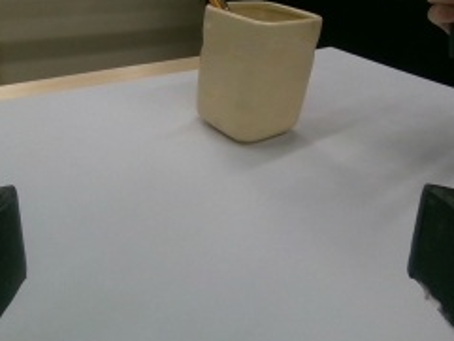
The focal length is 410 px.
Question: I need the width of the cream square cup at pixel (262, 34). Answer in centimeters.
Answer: 10.0

